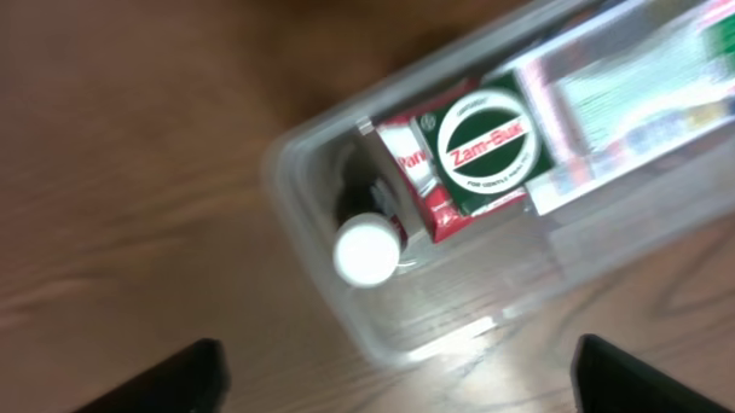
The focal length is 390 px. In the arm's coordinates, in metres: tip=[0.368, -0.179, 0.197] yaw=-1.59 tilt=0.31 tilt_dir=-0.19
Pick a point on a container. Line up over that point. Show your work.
Container: pixel (468, 281)
Going straight down, the gripper lands at: (377, 264)
Offset right in the picture ≈ 0.074 m
Offset up in the picture ≈ -0.048 m
Picture right, in the arm's axes = (cos(yaw), sin(yaw)) = (cos(-1.59), sin(-1.59)) = (-0.019, -1.000)
Picture up, in the arm's axes = (-sin(yaw), cos(yaw)) = (1.000, -0.019)
Move = offset right * picture right + offset up * picture up = 0.074 * (-0.019, -1.000) + (-0.048) * (1.000, -0.019) = (-0.049, -0.073) m
Target = tip + move = (0.368, -0.179) + (-0.049, -0.073) = (0.319, -0.252) m
Distance to move = sqrt((-0.049)^2 + (-0.073)^2) = 0.088 m
Lined up before the move (within 0.02 m)? 0.088 >= 0.02, so no
